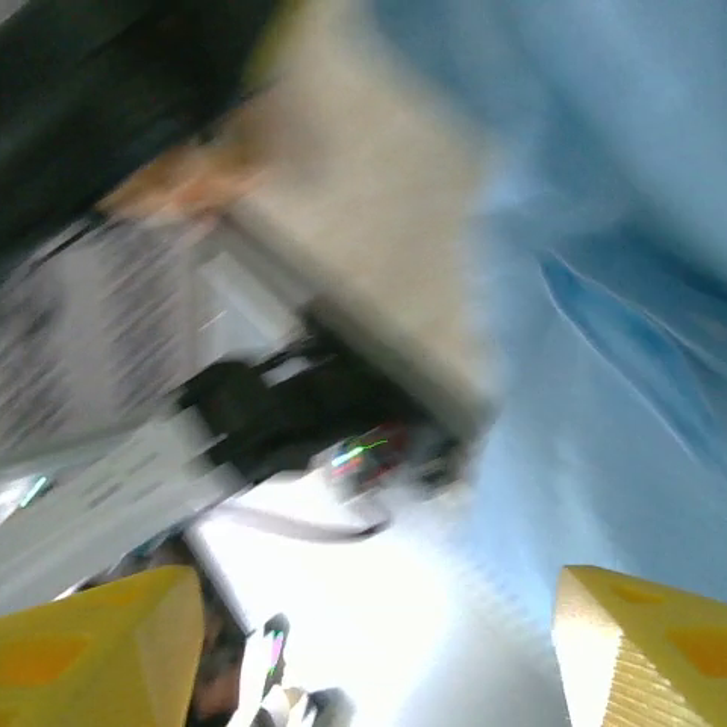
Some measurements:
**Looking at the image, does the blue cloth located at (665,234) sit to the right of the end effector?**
yes

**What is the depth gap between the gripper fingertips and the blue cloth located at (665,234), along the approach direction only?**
8.1 in

